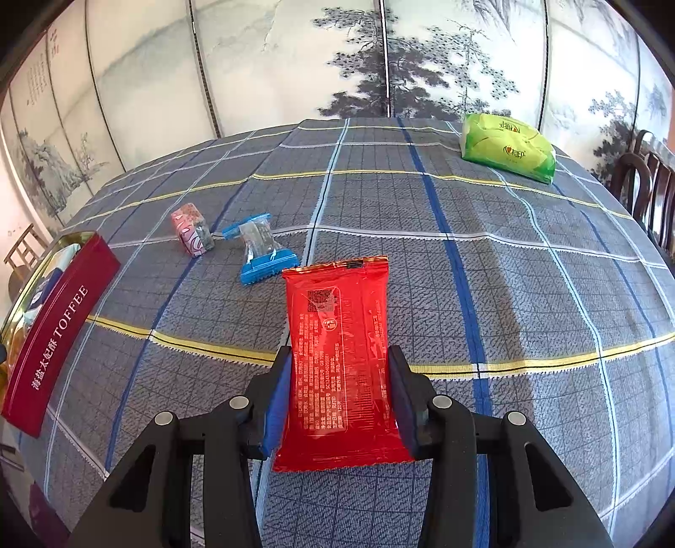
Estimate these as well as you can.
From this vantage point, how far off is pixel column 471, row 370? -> Depth: 11.8 centimetres.
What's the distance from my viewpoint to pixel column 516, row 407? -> The camera is 10.0 centimetres from pixel column 516, row 407.
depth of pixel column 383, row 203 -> Roughly 22.2 centimetres.
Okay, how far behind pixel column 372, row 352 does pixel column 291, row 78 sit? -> 38.8 centimetres more distance.
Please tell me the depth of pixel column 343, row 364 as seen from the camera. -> 10.9 centimetres, roughly.
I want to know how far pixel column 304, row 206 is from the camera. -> That's 23.1 centimetres.
